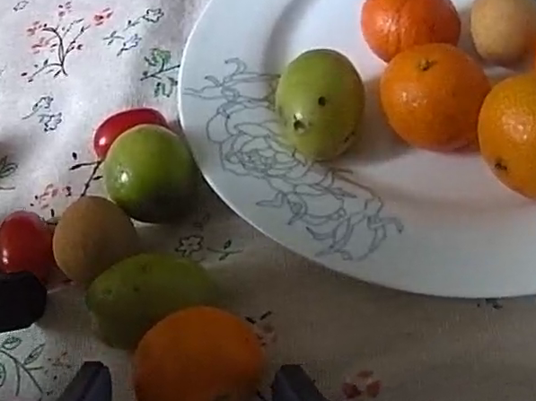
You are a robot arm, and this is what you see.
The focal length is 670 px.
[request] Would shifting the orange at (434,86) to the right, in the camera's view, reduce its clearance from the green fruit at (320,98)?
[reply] No.
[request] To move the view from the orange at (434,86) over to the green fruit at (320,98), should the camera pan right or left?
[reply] Left.
